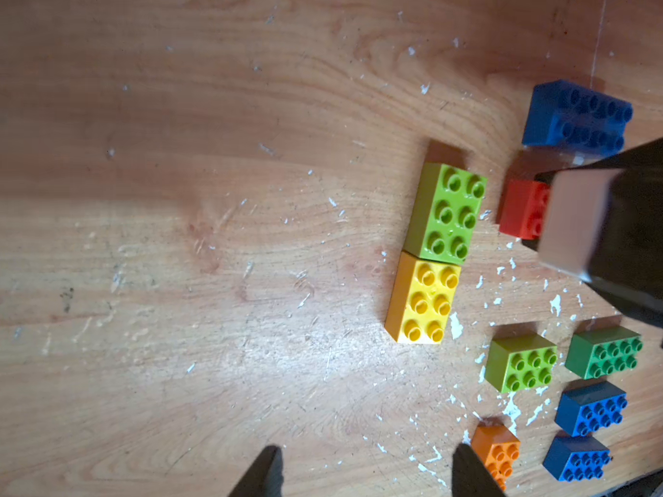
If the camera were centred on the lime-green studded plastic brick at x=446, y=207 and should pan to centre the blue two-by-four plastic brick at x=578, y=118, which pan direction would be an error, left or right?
Left
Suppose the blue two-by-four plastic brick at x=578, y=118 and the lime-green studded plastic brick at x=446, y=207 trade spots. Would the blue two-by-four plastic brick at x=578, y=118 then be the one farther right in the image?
No
